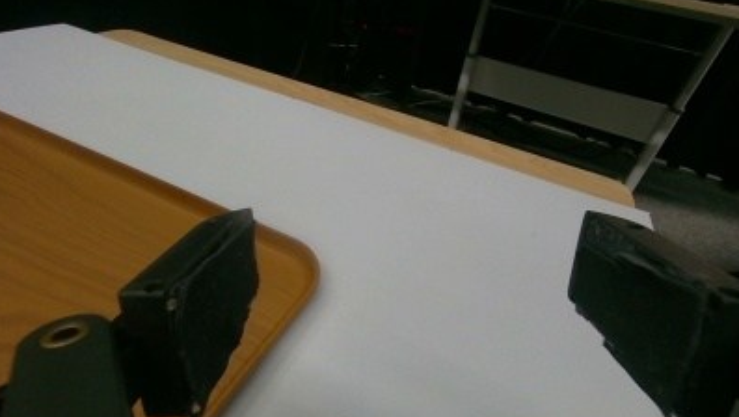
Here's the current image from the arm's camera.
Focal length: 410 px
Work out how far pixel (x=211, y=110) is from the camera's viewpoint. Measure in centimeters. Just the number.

43.8

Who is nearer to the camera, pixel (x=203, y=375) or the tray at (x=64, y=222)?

pixel (x=203, y=375)

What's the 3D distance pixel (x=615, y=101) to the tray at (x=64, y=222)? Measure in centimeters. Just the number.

165.2

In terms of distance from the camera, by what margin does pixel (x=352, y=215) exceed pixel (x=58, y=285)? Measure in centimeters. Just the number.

9.3

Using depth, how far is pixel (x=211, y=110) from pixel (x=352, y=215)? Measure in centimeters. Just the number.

22.2

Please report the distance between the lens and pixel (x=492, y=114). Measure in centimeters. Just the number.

222.5

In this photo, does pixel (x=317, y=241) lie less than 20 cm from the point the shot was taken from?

no

